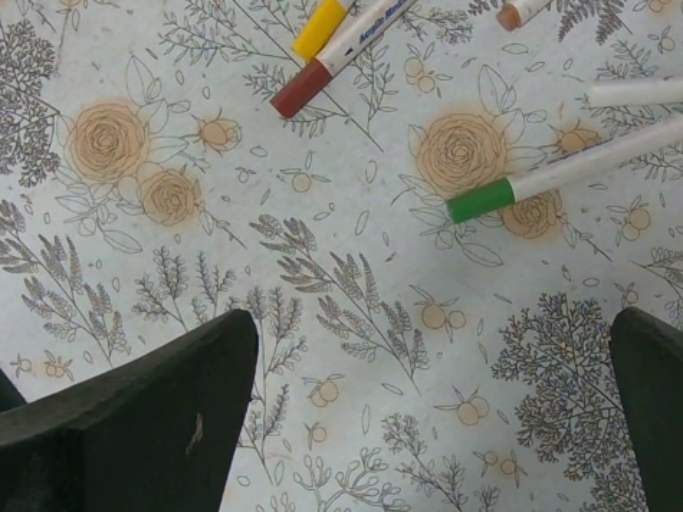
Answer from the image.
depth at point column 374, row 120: 0.30 meters
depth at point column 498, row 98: 0.29 meters
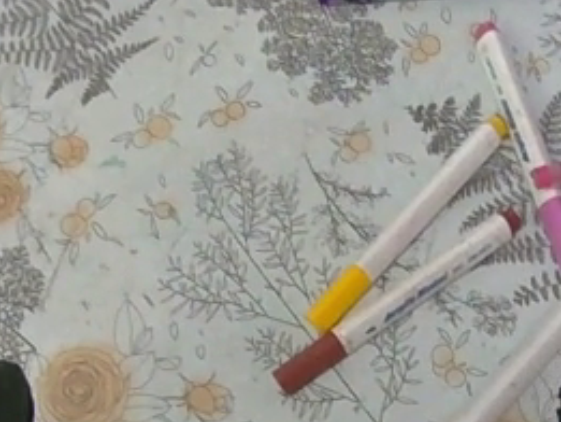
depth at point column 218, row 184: 0.43 meters
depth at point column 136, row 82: 0.45 meters
